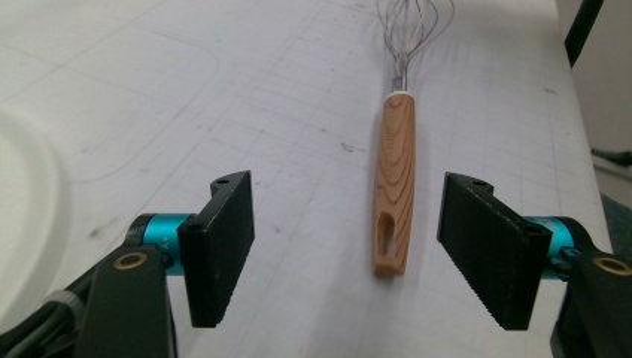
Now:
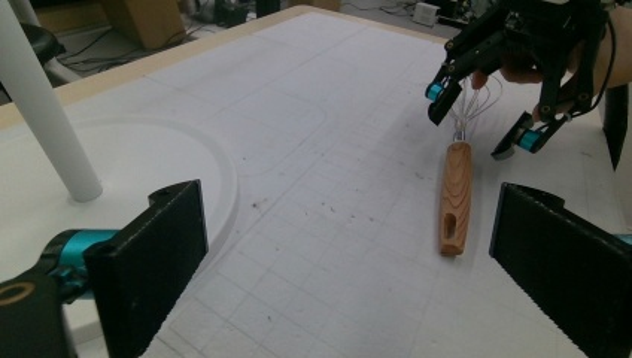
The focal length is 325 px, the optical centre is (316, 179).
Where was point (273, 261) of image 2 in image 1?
hidden
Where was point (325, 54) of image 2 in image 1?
out of view
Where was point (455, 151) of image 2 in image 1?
[393, 109]
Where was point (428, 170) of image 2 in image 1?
[359, 137]
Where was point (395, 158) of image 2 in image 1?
[315, 124]
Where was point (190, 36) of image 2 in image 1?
out of view
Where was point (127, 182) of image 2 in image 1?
out of view
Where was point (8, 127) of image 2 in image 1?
out of view
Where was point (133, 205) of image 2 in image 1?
out of view
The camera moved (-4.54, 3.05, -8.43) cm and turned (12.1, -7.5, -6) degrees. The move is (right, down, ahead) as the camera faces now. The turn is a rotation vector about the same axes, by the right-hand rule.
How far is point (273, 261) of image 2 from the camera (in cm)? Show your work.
Match in image 1: hidden, so can't triangulate
Estimated depth ≈ 21.2 cm
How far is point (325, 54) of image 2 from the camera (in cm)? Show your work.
Match in image 1: out of view, so can't triangulate
Estimated depth ≈ 49.4 cm
